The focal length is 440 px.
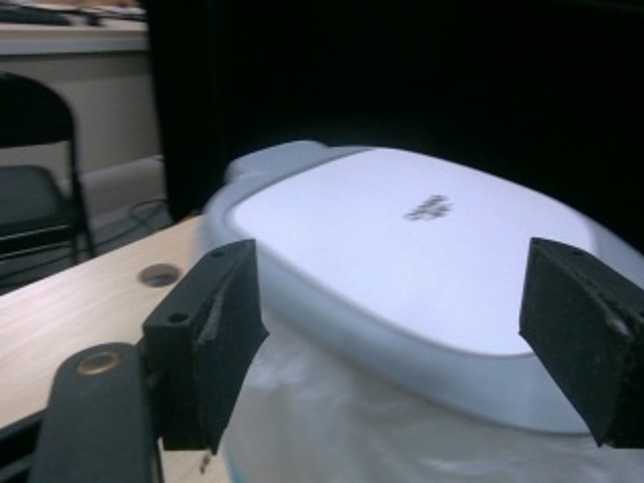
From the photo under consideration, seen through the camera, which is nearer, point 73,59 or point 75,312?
point 75,312

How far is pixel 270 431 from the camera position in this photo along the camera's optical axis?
0.158m

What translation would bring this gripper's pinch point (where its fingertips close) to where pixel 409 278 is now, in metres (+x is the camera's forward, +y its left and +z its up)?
(0.053, -0.016, -0.007)

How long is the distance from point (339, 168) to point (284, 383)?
0.452 feet

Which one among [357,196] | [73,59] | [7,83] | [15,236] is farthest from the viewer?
[73,59]

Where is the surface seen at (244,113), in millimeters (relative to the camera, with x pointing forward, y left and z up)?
(1659, 287, 479)

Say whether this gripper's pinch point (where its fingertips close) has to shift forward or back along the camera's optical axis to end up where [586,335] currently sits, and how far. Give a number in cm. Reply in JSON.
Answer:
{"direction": "back", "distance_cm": 3.7}

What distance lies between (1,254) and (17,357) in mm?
739

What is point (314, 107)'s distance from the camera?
4.853ft

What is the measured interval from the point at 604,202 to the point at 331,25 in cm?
93.0

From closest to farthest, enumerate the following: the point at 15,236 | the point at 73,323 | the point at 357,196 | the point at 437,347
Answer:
1. the point at 437,347
2. the point at 357,196
3. the point at 73,323
4. the point at 15,236

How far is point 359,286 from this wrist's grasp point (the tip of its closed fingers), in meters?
0.046

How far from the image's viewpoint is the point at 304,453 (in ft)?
0.502

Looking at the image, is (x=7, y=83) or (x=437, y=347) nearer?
(x=437, y=347)

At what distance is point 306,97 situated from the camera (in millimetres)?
1483

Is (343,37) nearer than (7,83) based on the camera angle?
No

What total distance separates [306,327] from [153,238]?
52.9cm

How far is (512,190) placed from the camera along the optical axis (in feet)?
0.840

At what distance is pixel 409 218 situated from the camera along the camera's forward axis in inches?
8.14

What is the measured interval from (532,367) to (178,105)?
1.539m

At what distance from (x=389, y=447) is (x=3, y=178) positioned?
4.568 feet

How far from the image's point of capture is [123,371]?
6.4 centimetres

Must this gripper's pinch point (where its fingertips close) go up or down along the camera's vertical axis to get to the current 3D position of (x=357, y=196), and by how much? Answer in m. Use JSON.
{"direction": "up", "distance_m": 0.030}

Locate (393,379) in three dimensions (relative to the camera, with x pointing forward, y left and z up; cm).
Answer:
(13.5, -2.2, -4.3)

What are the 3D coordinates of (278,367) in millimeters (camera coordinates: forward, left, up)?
(151, 15, -43)

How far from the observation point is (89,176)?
5.763 feet

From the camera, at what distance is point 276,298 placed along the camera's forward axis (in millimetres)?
157
